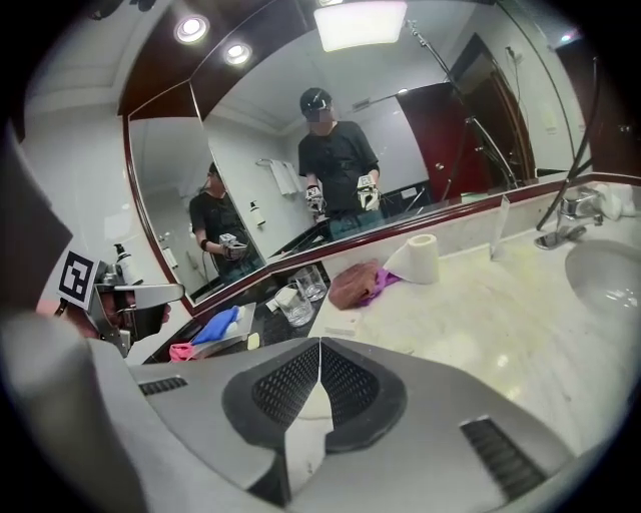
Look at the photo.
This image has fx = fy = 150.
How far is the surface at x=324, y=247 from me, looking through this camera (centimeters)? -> 47.3 centimeters.
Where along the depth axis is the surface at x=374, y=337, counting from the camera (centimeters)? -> 25.8 centimeters.
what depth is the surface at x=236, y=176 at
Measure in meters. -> 0.885 meters.
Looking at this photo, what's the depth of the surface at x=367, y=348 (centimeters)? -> 8.2 centimeters.
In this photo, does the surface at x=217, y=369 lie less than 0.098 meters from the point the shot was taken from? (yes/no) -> Yes.
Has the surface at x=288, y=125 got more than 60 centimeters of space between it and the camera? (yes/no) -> Yes.
